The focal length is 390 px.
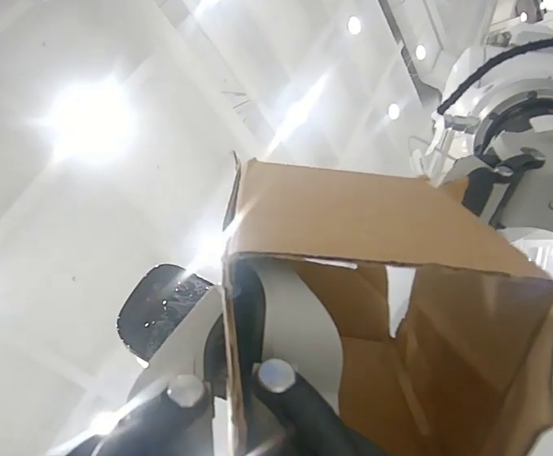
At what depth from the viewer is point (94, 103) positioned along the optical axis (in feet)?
12.869

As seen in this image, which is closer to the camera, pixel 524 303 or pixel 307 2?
pixel 524 303

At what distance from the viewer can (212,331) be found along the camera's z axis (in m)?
0.099

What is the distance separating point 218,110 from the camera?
14.949 feet

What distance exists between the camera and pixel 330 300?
196mm

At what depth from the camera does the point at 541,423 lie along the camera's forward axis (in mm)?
106

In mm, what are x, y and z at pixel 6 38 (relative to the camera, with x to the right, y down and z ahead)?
(-2552, -1860, 3551)

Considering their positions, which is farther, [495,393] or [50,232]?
[50,232]

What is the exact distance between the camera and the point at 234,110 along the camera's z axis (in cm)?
467.6

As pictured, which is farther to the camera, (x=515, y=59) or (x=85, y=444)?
(x=515, y=59)

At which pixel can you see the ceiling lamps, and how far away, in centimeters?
(85, 115), 386.9 centimeters

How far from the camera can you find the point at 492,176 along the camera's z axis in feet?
0.739

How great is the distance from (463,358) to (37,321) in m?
4.117

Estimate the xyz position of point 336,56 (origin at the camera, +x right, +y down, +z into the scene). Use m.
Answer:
(0.783, -2.200, 5.481)

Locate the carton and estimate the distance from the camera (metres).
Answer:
[461, 374], 0.147 metres

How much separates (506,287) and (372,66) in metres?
6.163

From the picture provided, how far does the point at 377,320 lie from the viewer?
0.648 ft

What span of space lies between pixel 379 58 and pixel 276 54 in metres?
1.622

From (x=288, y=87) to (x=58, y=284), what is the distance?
3533mm
